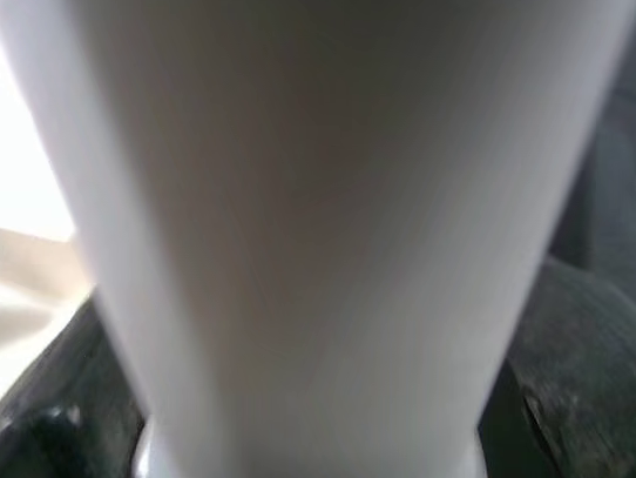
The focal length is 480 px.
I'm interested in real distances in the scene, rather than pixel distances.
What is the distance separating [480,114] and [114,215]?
0.047 meters

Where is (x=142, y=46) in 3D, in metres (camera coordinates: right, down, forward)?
(-0.019, -0.021, 0.049)

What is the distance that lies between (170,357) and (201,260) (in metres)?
0.016

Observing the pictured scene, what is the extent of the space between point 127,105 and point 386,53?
0.030m

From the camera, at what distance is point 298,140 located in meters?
0.050

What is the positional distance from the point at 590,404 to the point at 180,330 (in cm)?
5.3

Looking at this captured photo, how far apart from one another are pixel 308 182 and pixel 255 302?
17 mm

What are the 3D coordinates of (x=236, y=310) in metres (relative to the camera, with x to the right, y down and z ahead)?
(-0.010, 0.009, 0.060)

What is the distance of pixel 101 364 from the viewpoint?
62mm

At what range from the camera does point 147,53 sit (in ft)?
0.162

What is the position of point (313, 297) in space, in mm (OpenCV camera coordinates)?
(-1, 7, 56)

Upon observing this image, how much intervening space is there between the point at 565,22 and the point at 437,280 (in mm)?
30

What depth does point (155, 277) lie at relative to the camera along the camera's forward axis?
64 mm

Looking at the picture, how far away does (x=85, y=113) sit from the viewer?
0.061m

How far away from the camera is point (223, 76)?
0.049m

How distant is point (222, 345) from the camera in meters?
0.063

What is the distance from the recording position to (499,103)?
0.157ft

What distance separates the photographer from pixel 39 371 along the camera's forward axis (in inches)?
2.38
